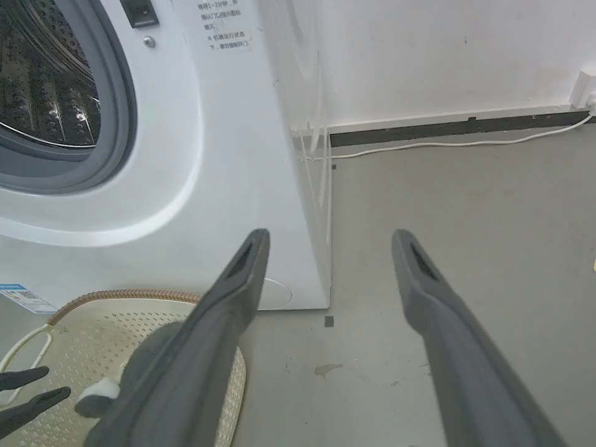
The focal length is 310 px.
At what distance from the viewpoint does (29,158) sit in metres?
0.47

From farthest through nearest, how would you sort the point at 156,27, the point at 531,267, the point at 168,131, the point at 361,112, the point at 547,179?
the point at 361,112 > the point at 547,179 > the point at 531,267 > the point at 168,131 > the point at 156,27

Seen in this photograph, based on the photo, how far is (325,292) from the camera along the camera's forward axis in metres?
0.53

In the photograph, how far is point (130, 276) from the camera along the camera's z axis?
0.53 meters

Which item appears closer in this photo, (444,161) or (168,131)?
(168,131)

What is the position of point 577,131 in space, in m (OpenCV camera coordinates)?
(0.799, -0.268, 0.804)

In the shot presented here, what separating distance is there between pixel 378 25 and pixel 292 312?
0.71 metres

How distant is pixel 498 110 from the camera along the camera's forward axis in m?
0.83

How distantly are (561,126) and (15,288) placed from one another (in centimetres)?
137.5

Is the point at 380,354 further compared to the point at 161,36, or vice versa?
the point at 380,354

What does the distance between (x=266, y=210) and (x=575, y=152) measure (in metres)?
0.87

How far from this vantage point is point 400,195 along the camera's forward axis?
76.7 cm

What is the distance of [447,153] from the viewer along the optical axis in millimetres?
843

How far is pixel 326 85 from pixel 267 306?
2.050ft

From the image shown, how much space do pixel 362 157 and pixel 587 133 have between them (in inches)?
25.08

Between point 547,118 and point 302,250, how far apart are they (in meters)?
0.86

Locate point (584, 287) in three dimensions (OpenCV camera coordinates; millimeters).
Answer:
(545, 119, 514)

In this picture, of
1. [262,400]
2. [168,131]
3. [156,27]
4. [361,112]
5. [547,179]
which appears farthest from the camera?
[361,112]

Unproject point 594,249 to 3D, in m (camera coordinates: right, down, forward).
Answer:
(0.611, 0.052, 0.559)

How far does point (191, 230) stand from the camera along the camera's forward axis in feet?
1.43

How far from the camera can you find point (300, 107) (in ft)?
1.34

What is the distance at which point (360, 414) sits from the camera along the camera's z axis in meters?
0.46
